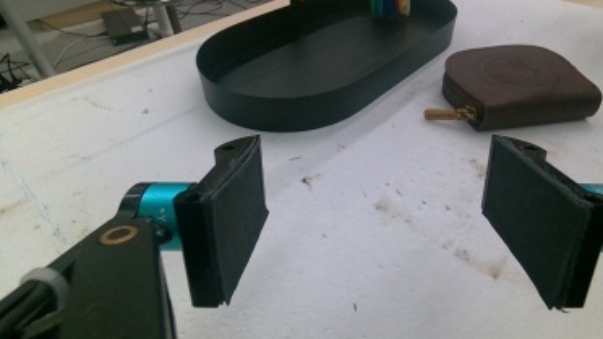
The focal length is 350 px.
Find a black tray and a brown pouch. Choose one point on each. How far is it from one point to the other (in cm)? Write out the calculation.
Black tray: pixel (299, 65), depth ≈ 33.9 cm
Brown pouch: pixel (519, 86), depth ≈ 26.5 cm
Gap across the image ≈ 17.9 cm
Depth gap = 33.9 - 26.5 = 7.4 cm
Total distance = sqrt(gap across the image^2 + depth gap^2) = sqrt(17.9^2 + 7.4^2) = 19.4 cm
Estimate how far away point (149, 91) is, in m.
0.30
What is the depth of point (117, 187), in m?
0.22
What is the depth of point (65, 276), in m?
0.06
